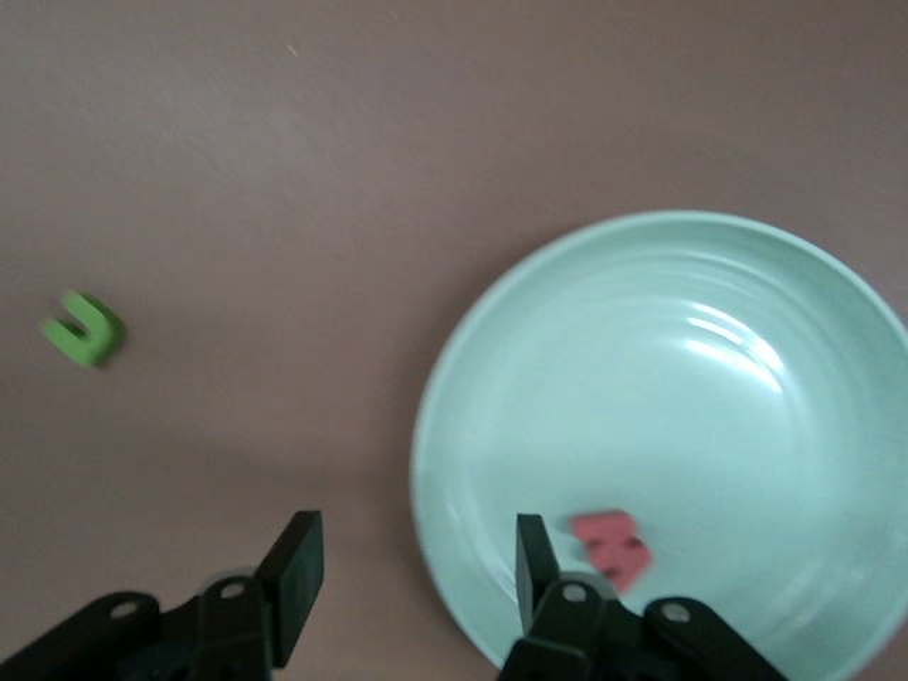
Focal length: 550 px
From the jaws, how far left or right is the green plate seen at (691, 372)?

right 106 mm

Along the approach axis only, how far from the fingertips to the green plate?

61 mm

